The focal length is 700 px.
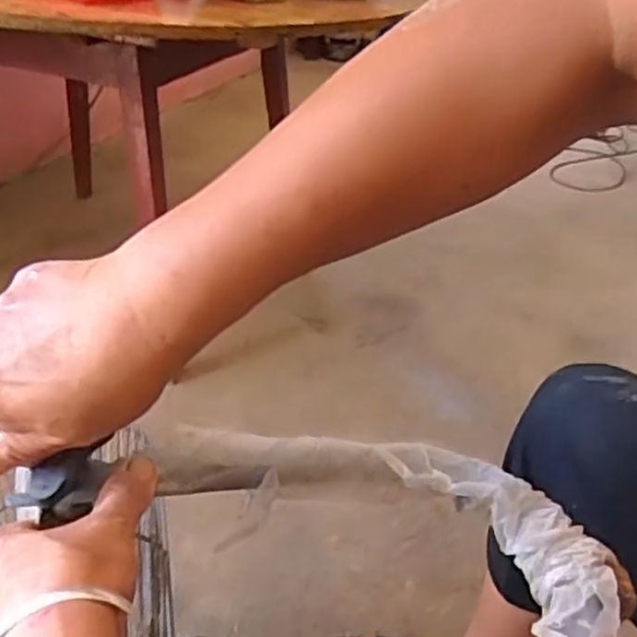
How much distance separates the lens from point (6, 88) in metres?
1.671

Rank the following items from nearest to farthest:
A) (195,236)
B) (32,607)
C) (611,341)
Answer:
(32,607), (195,236), (611,341)

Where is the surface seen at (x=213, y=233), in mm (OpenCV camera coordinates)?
(-42, -33, 278)

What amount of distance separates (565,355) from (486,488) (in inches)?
51.07

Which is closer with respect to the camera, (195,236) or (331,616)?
(195,236)

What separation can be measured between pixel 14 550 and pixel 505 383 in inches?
52.77

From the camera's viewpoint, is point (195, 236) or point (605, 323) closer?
point (195, 236)

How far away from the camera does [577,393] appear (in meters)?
0.587

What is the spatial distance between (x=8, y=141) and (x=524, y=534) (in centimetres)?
175.4

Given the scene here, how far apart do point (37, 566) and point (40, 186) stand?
1.802 metres

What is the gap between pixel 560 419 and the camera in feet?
1.949

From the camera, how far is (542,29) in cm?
26.6

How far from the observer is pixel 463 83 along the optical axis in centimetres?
27.1

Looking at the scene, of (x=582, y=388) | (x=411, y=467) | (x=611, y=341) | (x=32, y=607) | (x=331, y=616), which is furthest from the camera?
(x=611, y=341)

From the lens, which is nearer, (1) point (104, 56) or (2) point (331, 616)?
(2) point (331, 616)

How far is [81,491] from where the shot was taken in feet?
1.173

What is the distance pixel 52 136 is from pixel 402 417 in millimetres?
1188

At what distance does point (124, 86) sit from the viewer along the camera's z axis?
1.069 metres

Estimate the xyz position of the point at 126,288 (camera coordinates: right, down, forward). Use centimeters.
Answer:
(-8.0, -1.3, 29.3)

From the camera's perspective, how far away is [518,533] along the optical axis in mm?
379

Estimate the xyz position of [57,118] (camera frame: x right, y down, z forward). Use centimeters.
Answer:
(-67.2, -51.4, 181.2)

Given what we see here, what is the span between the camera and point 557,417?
59.7cm

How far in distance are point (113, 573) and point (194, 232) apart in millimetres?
140
